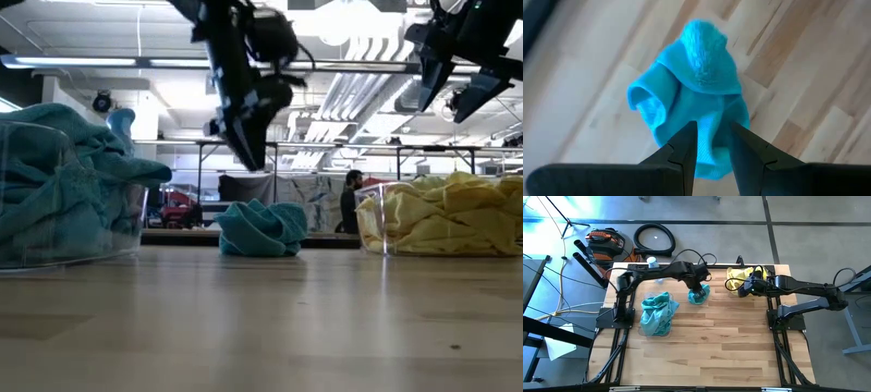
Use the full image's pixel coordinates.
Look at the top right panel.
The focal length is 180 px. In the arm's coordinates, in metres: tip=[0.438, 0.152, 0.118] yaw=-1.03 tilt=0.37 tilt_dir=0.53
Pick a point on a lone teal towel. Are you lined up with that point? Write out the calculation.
Lone teal towel: at (692, 92)
Spot straight below the gripper: (708, 120)
Offset right in the picture ≈ -0.015 m
Offset up in the picture ≈ 0.027 m
Picture right, in the arm's axes = (cos(yaw), sin(yaw)) = (cos(-1.03), sin(-1.03)) = (0.515, -0.857)
Picture up, in the arm's axes = (-sin(yaw), cos(yaw)) = (0.857, 0.515)
Move = offset right * picture right + offset up * picture up = -0.015 * (0.515, -0.857) + 0.027 * (0.857, 0.515) = (0.015, 0.027) m
Target = tip + move = (0.438, 0.152) + (0.015, 0.027) = (0.453, 0.179) m
Length of the move = sqrt(0.015^2 + 0.027^2) = 0.031 m
Lined up (within 0.02 m)? 0.031 >= 0.02, so no
